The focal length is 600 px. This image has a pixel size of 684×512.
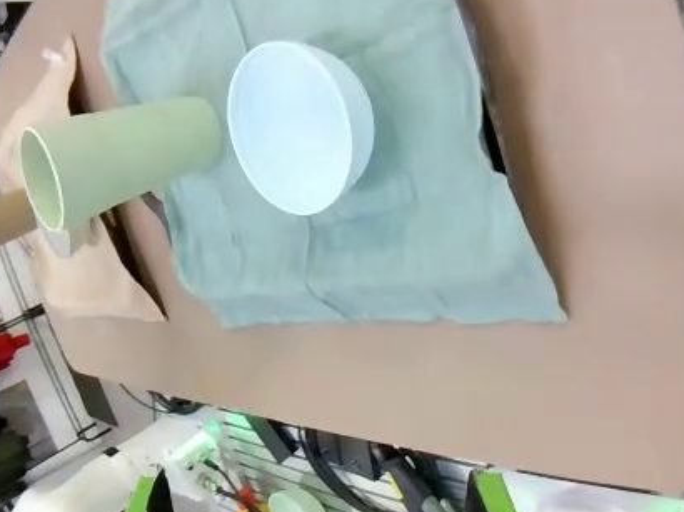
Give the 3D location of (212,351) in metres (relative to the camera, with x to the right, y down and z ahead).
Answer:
(-0.150, 0.109, 0.686)

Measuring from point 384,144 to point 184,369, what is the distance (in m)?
0.478

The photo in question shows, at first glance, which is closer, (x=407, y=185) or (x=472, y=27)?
(x=472, y=27)

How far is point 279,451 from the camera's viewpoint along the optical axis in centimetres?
93.9

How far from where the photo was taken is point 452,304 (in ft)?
1.337

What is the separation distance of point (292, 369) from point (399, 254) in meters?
0.227

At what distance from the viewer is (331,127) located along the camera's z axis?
37.2 centimetres

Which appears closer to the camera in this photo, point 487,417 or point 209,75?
point 487,417

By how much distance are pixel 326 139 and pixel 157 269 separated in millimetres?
399

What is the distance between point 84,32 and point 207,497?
0.885 meters

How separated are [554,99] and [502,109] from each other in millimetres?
34

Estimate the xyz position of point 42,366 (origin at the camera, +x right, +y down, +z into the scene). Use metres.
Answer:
(-2.181, 0.767, 3.997)

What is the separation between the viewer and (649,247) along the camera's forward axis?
0.308m

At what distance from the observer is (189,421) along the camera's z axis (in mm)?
1110

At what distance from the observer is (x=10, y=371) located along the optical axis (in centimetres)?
381.3

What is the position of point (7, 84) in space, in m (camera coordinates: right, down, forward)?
(-0.537, -0.295, 0.861)

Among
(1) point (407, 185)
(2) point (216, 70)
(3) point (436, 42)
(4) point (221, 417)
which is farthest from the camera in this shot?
(4) point (221, 417)

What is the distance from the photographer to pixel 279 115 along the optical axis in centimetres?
39.2

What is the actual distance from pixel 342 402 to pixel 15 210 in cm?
60.7

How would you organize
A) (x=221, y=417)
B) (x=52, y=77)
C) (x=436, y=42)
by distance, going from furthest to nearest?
1. (x=221, y=417)
2. (x=52, y=77)
3. (x=436, y=42)

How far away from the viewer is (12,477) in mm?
3610

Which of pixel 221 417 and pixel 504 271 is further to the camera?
pixel 221 417

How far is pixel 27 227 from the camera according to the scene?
852 millimetres
